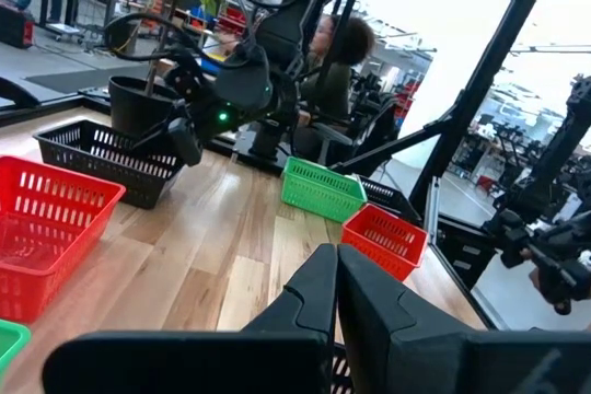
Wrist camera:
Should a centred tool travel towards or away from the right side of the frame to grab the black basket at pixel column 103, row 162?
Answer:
away from
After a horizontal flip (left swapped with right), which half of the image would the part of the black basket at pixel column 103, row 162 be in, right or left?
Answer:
right
